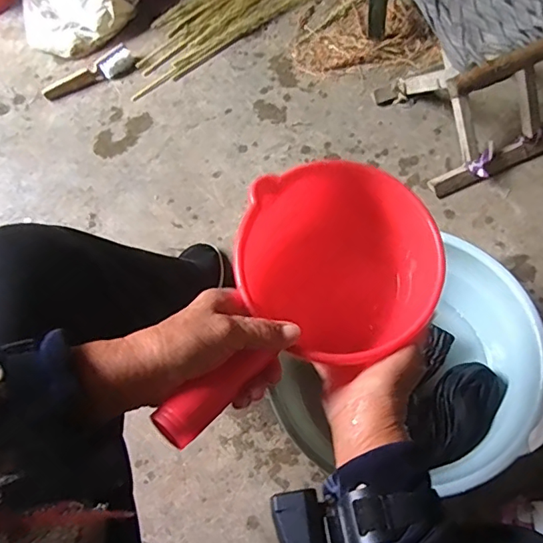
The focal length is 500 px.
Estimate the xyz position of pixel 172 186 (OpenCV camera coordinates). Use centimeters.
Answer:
(-19.8, -16.7, 102.4)

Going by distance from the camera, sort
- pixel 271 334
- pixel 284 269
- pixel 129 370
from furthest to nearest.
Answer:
pixel 284 269 → pixel 271 334 → pixel 129 370

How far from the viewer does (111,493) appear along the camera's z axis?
1.576ft

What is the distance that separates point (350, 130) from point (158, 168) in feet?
1.32

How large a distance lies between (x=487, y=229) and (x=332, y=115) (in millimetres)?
395

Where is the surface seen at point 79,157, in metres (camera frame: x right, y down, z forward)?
(-0.407, -0.239, 1.091)

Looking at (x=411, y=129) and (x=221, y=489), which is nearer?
(x=221, y=489)

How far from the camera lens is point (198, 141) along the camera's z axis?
106.3 cm

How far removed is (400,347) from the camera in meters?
0.39

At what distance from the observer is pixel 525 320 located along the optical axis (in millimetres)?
664

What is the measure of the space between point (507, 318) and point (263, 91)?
716mm

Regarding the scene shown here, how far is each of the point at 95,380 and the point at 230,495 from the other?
0.52m

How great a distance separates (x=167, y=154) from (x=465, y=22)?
597 mm

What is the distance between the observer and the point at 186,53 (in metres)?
1.21

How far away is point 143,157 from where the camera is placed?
42.29 inches

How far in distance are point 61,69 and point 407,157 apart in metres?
0.84

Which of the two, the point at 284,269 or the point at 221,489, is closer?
the point at 284,269

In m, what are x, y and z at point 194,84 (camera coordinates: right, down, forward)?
(-0.171, -0.415, 1.160)

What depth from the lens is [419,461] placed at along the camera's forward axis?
12.69 inches

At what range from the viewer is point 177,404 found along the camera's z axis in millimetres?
339

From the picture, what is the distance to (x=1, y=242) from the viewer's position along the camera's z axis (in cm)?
45.0

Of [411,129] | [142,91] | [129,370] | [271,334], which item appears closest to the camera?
[129,370]

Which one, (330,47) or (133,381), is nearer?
(133,381)
